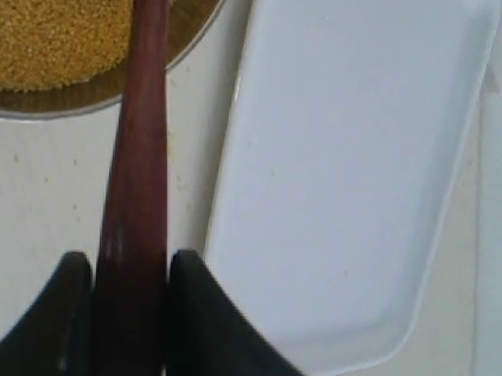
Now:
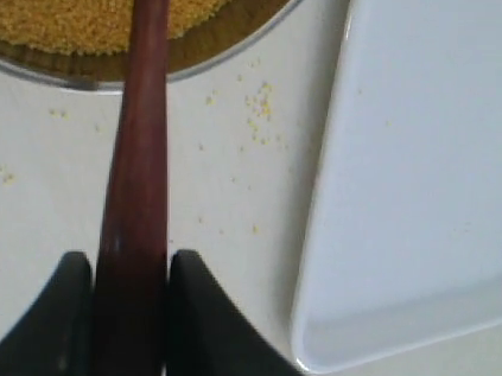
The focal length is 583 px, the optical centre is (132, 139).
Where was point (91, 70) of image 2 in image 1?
[10, 103]
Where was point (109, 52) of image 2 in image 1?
[25, 90]
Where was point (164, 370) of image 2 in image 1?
on the gripper
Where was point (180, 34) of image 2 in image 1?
[87, 80]
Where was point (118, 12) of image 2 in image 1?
[34, 57]
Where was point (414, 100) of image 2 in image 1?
[296, 153]
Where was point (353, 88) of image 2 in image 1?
[243, 139]
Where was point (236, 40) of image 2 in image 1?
hidden
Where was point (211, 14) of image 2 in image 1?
[113, 65]
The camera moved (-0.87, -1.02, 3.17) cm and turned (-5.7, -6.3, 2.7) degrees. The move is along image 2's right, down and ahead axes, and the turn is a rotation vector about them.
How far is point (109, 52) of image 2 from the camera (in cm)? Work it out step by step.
In image 1: (25, 90)
Lens distortion: small
Corrected for the turn = (25, 90) rotated by (5.7, 6.3, -2.7) degrees = (86, 36)
Parallax in x = 86 - 109 = -23 px
Pixels from centre = 86 - 132 = -46 px
Depth = (focal length * move right - pixels from centre * move ahead) / parallax = (583 * (-0.87) - (-46) * 3.17) / (-23) = (-507.21 - (-145.82)) / (-23) = -361.39 / (-23) = 15.7 cm
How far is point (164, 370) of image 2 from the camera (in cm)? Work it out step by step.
In image 1: it moves with the camera, so can't triangulate
Depth by eye ≈ 10.9 cm
